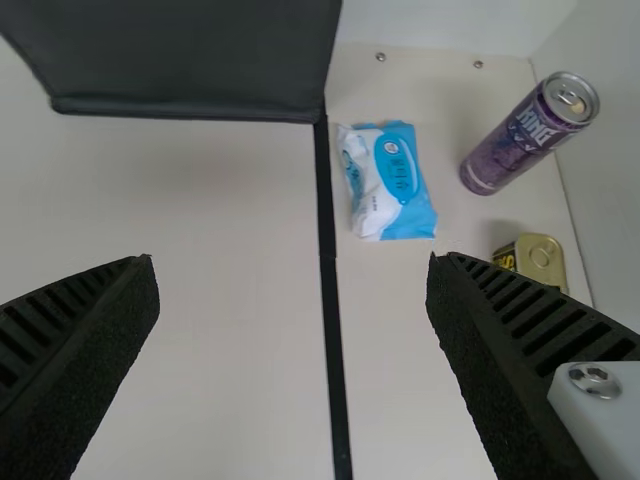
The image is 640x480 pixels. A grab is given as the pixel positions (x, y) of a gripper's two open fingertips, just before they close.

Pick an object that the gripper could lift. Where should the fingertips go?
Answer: [[517, 89], [579, 147]]

